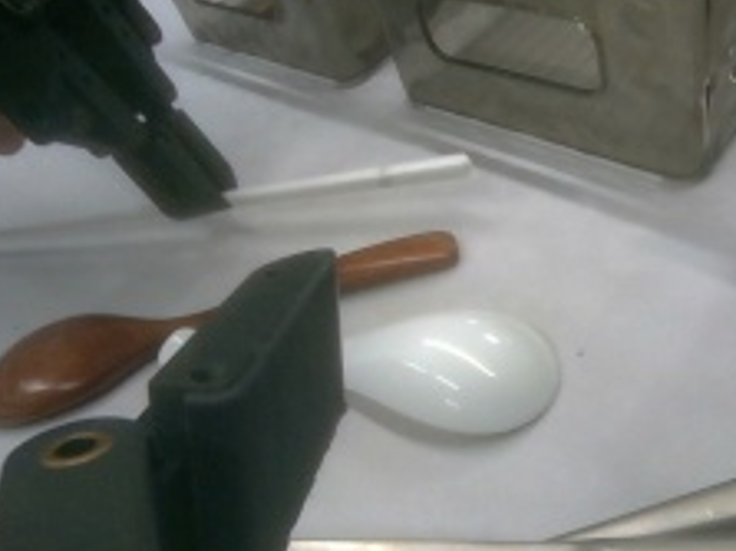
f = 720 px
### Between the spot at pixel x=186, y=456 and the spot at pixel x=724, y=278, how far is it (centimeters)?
19.0

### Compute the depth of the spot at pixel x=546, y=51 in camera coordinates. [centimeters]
32.4

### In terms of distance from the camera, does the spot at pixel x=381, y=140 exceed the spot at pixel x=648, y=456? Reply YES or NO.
YES

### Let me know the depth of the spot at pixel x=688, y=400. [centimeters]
19.0

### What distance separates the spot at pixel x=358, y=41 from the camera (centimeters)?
34.7

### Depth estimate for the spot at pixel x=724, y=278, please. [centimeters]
21.1

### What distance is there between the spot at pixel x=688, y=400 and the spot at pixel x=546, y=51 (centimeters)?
19.4

